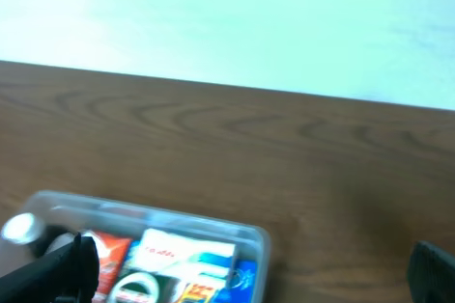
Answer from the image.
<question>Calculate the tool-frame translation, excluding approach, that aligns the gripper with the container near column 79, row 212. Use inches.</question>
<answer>Left: 9.3 in / down: 7.2 in.</answer>
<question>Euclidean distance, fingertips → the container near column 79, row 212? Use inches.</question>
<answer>16.0 in.</answer>
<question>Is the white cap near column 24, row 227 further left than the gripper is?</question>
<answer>Yep.</answer>
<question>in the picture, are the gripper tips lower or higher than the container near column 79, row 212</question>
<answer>Lower.</answer>
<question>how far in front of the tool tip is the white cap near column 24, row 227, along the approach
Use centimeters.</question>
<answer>21.7 cm.</answer>
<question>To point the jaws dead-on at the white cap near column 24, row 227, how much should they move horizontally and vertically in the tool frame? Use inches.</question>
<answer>Left: 10.4 in / down: 6.3 in.</answer>
